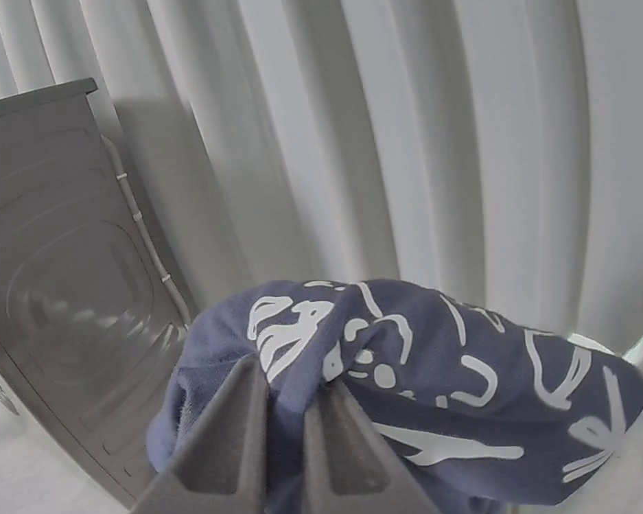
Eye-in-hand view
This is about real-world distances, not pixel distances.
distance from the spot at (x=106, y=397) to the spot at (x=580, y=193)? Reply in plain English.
~96.0cm
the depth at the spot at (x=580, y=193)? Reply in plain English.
56.6cm, roughly.
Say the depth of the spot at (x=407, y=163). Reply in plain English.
That's 61.0cm.
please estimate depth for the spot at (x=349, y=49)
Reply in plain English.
Around 55.0cm.
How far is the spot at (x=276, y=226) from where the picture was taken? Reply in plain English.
The camera is 80.6cm from the spot at (x=276, y=226).
